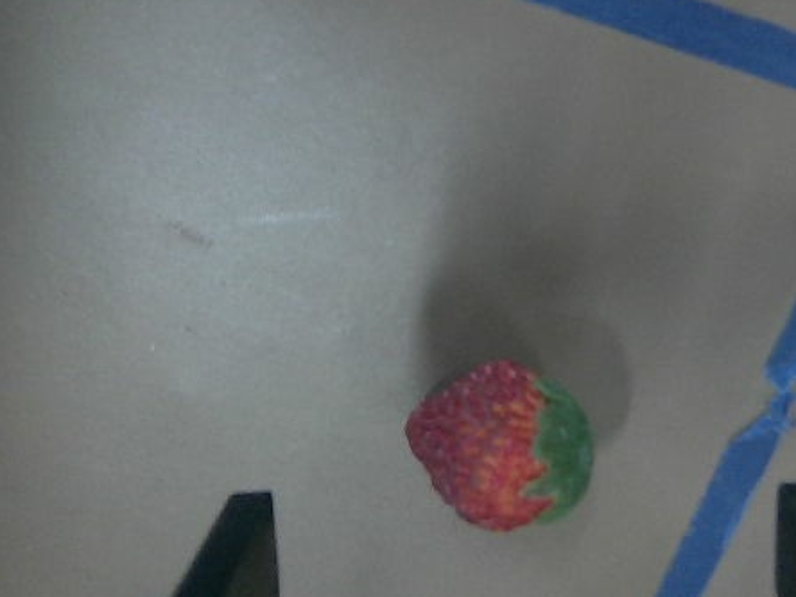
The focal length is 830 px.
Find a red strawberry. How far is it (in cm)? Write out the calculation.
Location: (501, 440)
Endpoints: (464, 375), (548, 521)
Apparent size = sqrt((548 - 464)**2 + (521 - 375)**2) = 168 px
Actual size ~ 3.1 cm
Distance = focal length * actual size / apparent size = 830 * 3.1 / 168 = 15.3 cm
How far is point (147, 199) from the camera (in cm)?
17.6
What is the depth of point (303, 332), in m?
0.181
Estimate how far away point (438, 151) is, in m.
0.167
